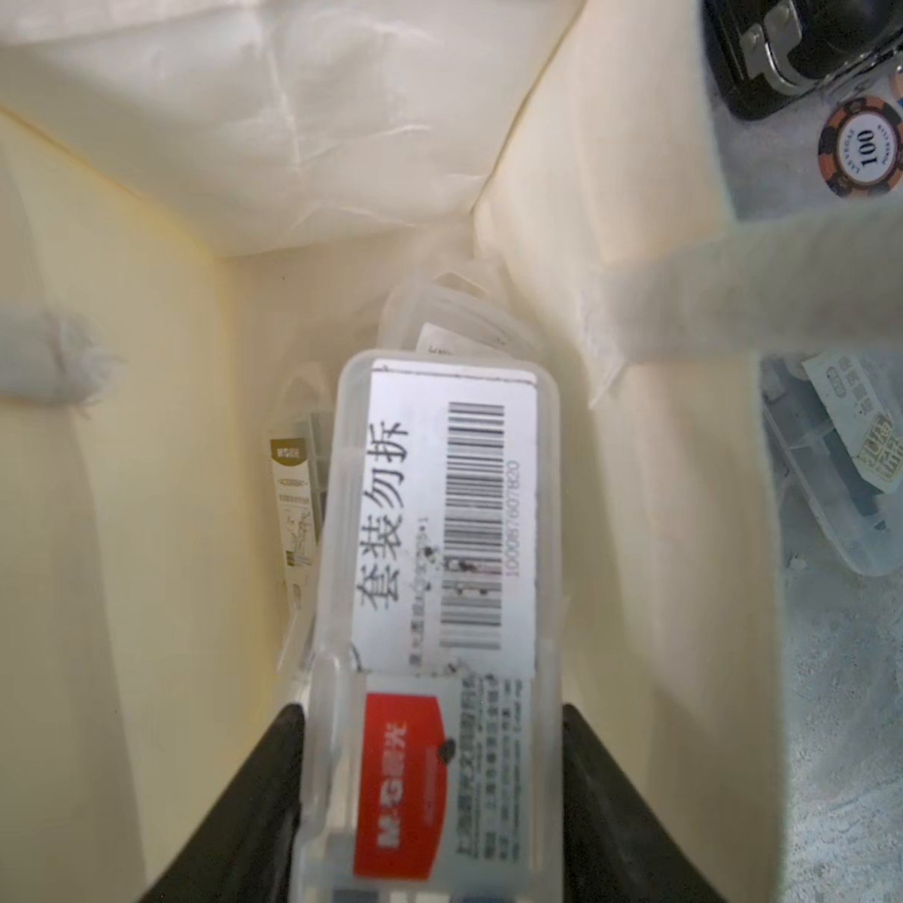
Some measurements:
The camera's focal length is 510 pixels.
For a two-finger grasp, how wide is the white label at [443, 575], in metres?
Approx. 0.027 m.
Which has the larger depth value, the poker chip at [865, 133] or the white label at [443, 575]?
The poker chip.
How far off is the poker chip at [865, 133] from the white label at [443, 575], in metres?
Approx. 0.281 m.
